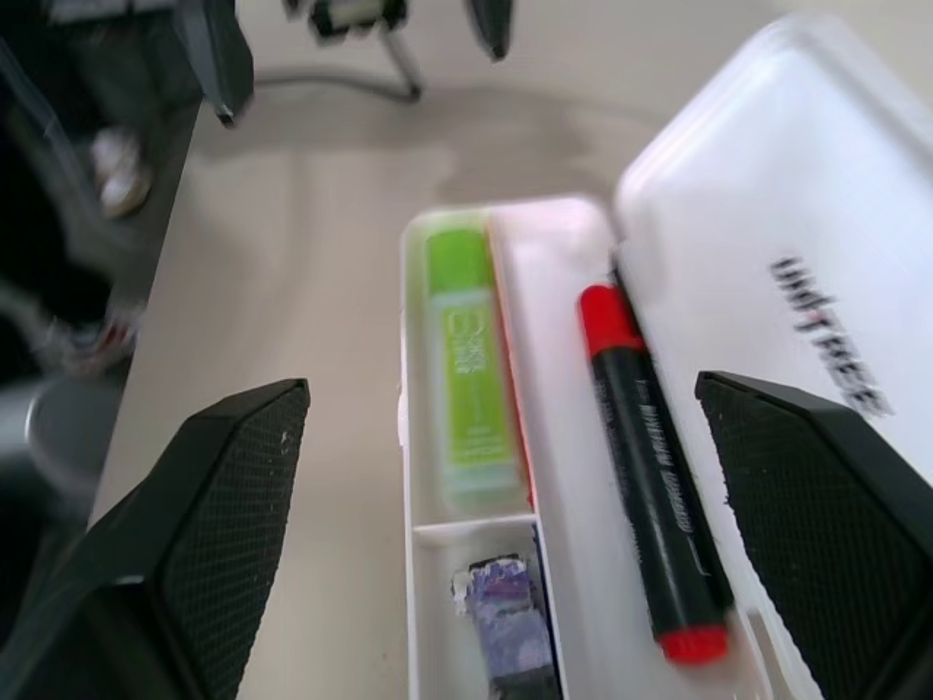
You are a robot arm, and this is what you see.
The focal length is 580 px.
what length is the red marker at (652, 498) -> 13.1 cm
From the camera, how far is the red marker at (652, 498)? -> 17.1 cm
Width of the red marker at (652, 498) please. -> 2.2 cm
